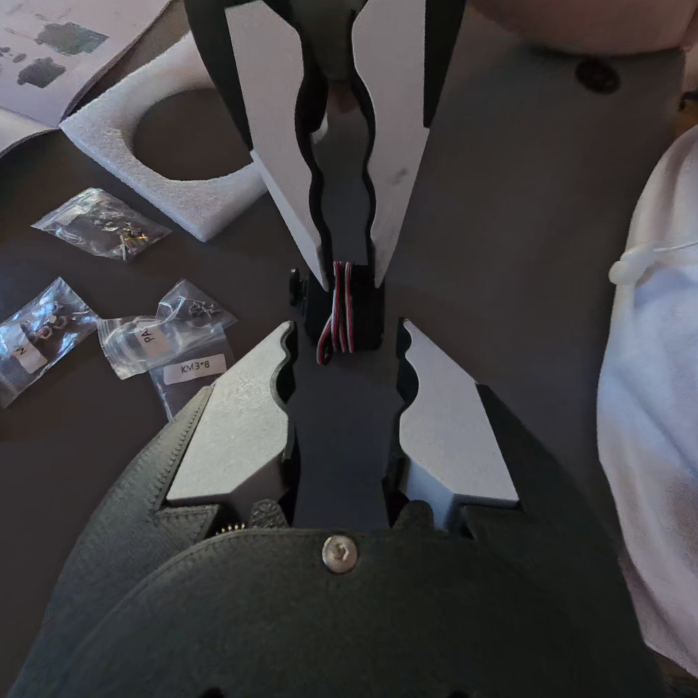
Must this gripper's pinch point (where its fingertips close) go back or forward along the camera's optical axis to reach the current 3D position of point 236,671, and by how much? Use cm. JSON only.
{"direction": "back", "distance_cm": 11.4}

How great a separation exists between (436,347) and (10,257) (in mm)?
239

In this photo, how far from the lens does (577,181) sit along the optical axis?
0.658 ft

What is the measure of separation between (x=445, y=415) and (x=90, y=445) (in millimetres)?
168

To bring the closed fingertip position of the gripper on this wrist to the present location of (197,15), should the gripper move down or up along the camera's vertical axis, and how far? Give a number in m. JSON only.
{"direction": "up", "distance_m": 0.099}

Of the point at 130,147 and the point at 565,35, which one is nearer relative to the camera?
the point at 130,147

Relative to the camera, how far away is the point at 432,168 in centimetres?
19.8

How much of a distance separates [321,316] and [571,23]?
28.6 cm

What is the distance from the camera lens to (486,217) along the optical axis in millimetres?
190

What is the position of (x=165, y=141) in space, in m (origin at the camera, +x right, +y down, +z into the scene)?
(-0.121, -0.136, 0.193)

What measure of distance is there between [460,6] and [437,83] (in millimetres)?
20

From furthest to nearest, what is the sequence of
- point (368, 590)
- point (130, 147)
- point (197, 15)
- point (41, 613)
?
1. point (130, 147)
2. point (41, 613)
3. point (197, 15)
4. point (368, 590)

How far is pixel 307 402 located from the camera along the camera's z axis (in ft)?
0.50

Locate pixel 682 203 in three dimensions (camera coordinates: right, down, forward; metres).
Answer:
(0.177, -0.077, 0.155)

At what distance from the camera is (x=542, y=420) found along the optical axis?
15.7cm

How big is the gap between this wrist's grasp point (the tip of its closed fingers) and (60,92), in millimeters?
254

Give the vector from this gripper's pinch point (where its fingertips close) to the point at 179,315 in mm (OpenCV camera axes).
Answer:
(-89, -3, 2)

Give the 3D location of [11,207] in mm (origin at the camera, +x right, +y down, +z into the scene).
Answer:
(-202, -85, 176)

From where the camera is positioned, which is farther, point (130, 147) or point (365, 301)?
point (130, 147)

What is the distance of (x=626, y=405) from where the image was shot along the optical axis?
149mm

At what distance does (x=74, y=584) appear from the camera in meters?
0.05

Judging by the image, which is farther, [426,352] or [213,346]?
[213,346]

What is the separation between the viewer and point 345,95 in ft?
0.49

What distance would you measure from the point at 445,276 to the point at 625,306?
3.72 inches

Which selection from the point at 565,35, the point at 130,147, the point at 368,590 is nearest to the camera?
the point at 368,590

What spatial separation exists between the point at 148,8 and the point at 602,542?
0.40 m

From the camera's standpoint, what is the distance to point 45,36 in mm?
212
